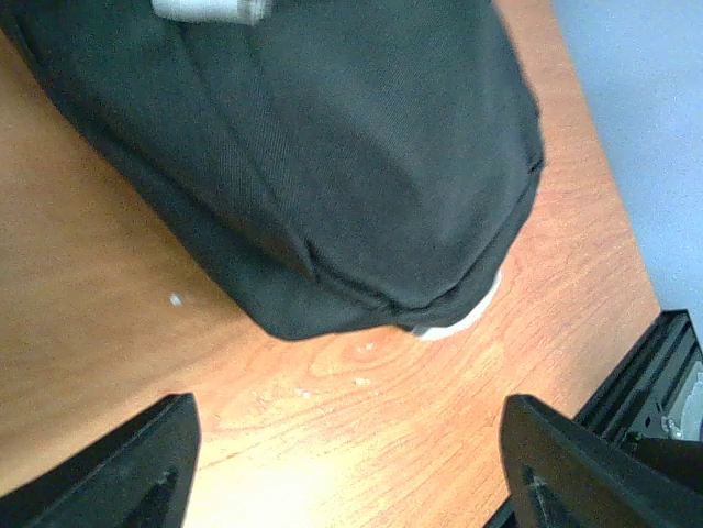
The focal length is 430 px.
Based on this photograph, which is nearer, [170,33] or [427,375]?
[170,33]

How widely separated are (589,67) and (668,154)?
158 millimetres

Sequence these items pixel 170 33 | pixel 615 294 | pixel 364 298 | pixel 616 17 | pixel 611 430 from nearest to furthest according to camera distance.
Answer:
pixel 170 33 → pixel 364 298 → pixel 611 430 → pixel 615 294 → pixel 616 17

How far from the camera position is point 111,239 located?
168mm

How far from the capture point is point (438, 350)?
0.269m

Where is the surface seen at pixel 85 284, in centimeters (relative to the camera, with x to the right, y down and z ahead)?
(-9.8, 0.7, 15.8)

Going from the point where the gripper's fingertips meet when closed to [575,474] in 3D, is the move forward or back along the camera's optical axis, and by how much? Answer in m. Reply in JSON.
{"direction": "back", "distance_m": 0.025}

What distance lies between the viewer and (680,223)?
563 mm

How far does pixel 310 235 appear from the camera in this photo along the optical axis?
0.132 meters

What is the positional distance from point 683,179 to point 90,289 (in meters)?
0.669

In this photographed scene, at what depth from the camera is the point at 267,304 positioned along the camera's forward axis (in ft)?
0.506

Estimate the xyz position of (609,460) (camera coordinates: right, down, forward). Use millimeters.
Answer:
(40, 29, 64)

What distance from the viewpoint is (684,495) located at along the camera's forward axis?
0.184 ft

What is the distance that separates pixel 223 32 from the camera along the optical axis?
0.394 ft

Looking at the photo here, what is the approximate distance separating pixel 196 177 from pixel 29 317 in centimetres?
7.9

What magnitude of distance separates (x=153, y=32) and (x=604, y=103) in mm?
640

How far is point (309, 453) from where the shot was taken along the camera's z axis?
0.199 m

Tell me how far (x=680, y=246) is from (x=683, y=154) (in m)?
0.121

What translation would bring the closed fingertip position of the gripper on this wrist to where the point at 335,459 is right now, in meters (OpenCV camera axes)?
(-0.006, 0.058, 0.111)

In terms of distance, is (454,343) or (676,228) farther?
(676,228)

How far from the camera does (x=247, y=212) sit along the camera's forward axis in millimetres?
130

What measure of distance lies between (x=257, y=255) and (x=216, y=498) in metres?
0.100

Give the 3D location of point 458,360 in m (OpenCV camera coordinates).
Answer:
(0.072, 0.061, 0.277)

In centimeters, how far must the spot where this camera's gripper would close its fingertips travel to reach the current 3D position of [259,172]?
7.3

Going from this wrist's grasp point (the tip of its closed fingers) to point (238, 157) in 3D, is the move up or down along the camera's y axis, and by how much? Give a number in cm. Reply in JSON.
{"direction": "up", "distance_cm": 6.6}

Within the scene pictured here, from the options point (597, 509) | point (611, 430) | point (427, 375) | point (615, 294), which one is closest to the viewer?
point (597, 509)
